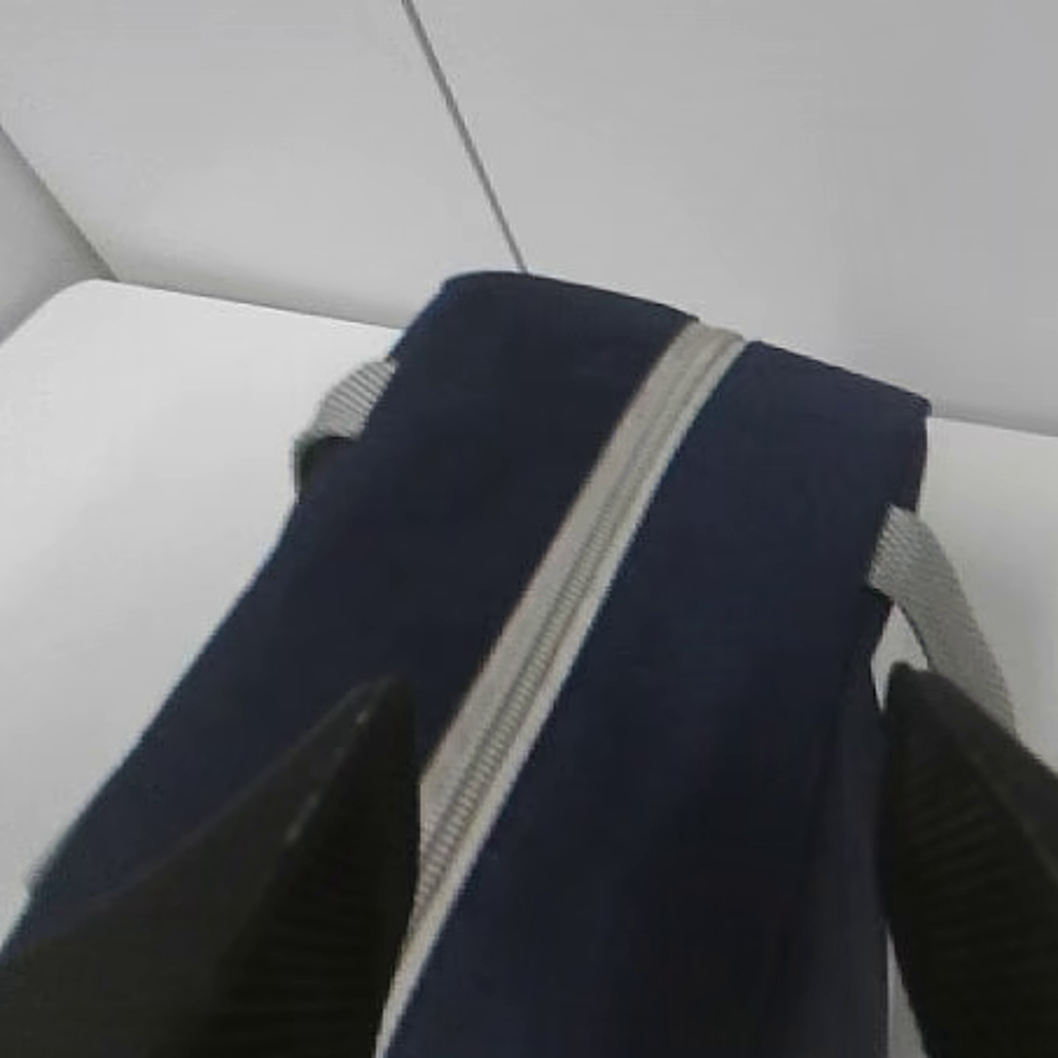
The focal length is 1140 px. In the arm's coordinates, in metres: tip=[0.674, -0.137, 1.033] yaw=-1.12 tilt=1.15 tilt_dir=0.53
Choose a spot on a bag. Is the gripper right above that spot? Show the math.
Bag: pixel (699, 771)
Going straight down, the gripper lands at: (719, 990)
Gap right in the picture ≈ -0.001 m
Gap up in the picture ≈ 0.035 m
Picture right, in the arm's axes = (cos(yaw), sin(yaw)) = (cos(-1.12), sin(-1.12)) = (0.436, -0.900)
Picture up, in the arm's axes = (-sin(yaw), cos(yaw)) = (0.900, 0.436)
Move = gap right × picture right + gap up × picture up = -0.001 × (0.436, -0.900) + 0.035 × (0.900, 0.436) = (0.031, 0.016) m
Goal = tip + move = (0.674, -0.137) + (0.031, 0.016) = (0.705, -0.121) m
Length of the move = √(0.031² + 0.016²) = 0.035 m
Lined up (within 0.02 m)? 0.035 ≥ 0.02, so no
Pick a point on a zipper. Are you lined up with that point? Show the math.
Zipper: pixel (568, 582)
Going straight down, the gripper lands at: (719, 990)
Gap right in the picture ≈ -0.024 m
Gap up in the picture ≈ 0.075 m
Picture right, in the arm's axes = (cos(yaw), sin(yaw)) = (cos(-1.12), sin(-1.12)) = (0.436, -0.900)
Picture up, in the arm's axes = (-sin(yaw), cos(yaw)) = (0.900, 0.436)
Move = gap right × picture right + gap up × picture up = -0.024 × (0.436, -0.900) + 0.075 × (0.900, 0.436) = (0.057, 0.054) m
Goal = tip + move = (0.674, -0.137) + (0.057, 0.054) = (0.731, -0.083) m
Length of the move = √(0.057² + 0.054²) = 0.079 m
Lined up (within 0.02 m)? 0.079 ≥ 0.02, so no
